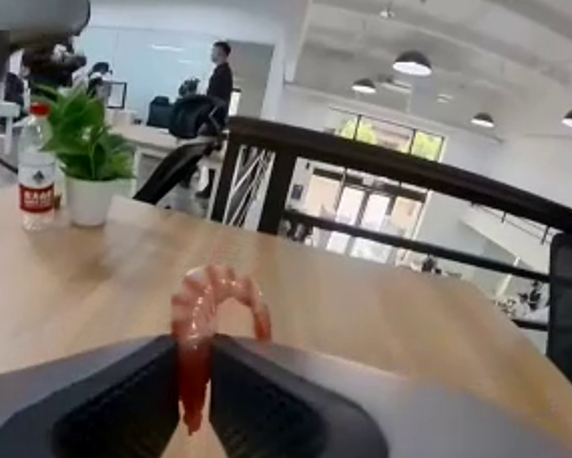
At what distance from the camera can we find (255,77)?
5.040 meters

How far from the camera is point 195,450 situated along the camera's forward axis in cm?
21.8

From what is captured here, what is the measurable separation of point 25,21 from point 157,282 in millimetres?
403

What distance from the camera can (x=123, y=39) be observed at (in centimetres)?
452.9

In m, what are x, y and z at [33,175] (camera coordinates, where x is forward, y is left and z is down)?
(0.371, 0.402, -0.079)

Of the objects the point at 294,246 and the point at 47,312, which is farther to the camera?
the point at 294,246

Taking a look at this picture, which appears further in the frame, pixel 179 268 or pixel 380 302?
pixel 380 302

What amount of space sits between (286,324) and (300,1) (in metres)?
2.864

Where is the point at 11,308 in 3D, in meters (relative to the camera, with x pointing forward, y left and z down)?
(0.252, 0.303, 0.104)

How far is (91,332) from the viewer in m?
0.284

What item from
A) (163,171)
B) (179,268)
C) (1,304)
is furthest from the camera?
(163,171)

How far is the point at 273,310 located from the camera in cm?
45.7

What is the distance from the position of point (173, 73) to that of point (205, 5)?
4.556 ft

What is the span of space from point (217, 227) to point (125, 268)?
0.294m

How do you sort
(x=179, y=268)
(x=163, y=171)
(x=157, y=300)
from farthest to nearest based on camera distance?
(x=163, y=171)
(x=179, y=268)
(x=157, y=300)

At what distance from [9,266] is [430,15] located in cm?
622.6

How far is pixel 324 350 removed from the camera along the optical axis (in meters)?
0.403

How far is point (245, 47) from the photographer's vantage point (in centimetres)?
482.5

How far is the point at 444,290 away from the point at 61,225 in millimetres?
839

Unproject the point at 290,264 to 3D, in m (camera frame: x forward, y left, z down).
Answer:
(0.623, -0.009, 0.070)

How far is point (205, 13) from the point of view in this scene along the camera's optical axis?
4440 millimetres

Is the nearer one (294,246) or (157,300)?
(157,300)

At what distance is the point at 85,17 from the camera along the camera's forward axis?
0.086 meters
